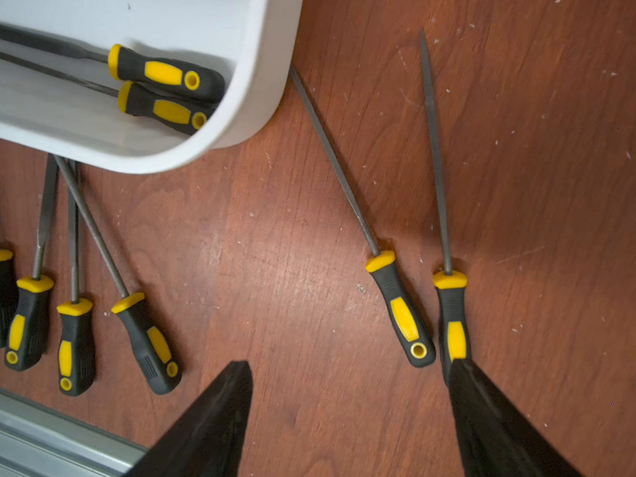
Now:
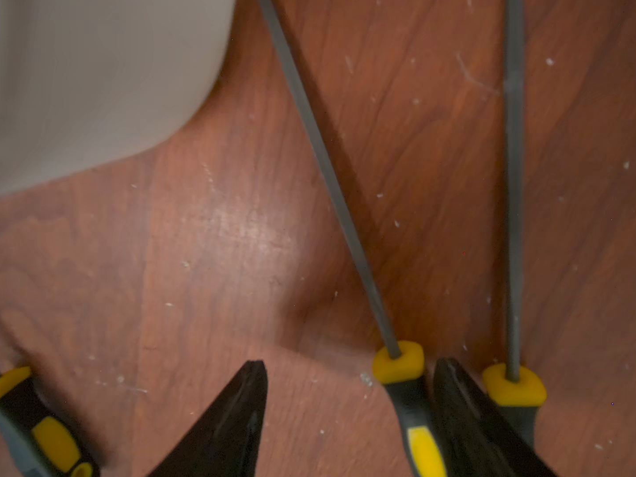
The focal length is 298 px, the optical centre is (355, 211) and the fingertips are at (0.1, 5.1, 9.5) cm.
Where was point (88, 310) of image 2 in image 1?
[187, 249]
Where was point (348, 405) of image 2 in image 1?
[351, 308]
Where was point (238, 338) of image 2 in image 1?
[281, 263]
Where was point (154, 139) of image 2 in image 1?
[240, 140]
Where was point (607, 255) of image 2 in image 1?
[495, 195]
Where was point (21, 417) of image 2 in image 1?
[140, 322]
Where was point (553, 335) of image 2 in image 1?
[472, 248]
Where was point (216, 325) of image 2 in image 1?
[267, 255]
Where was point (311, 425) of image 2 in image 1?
[326, 326]
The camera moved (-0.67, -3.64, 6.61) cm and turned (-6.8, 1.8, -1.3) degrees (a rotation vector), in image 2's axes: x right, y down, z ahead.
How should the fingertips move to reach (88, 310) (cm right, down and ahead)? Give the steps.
In image 1: (187, 249)
Lens distortion: small
Corrected for the turn = (187, 249) rotated by (6.8, -1.8, 1.3) degrees = (175, 210)
Disparity in y = 210 - 310 = -100 px
Pixels from centre = 210 - 211 = -1 px
Depth = (focal length * move down - pixels from centre * move ahead) / disparity = (298 * (-3.64) - (-1) * 6.61) / (-100) = (-1084.72 - (-6.61)) / (-100) = -1078.11 / (-100) = 10.8 cm
Right of the camera ≈ -9.7 cm
Down from the camera ≈ 3.3 cm
Offset = (right, down, depth) - fingertips = (-9.7, 3.3, 10.8) - (0.1, 5.1, 9.5) = (-9.8, -1.8, 1.3) cm
Between the fingers? no
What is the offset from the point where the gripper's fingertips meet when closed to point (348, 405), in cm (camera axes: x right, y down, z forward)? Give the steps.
In image 1: (351, 308)
Lens distortion: small
Corrected for the turn = (351, 308) rotated by (6.8, -1.8, 1.3) degrees = (340, 270)
Disparity in y = 270 - 405 = -135 px
Pixels from centre = 270 - 211 = 59 px
Depth = (focal length * move down - pixels from centre * move ahead) / disparity = (298 * (-3.64) - 59 * 6.61) / (-135) = (-1084.72 - 389.99) / (-135) = -1474.71 / (-135) = 10.9 cm
Right of the camera ≈ -0.2 cm
Down from the camera ≈ 6.6 cm
Offset = (right, down, depth) - fingertips = (-0.2, 6.6, 10.9) - (0.1, 5.1, 9.5) = (-0.3, 1.5, 1.4) cm
Between the fingers? no
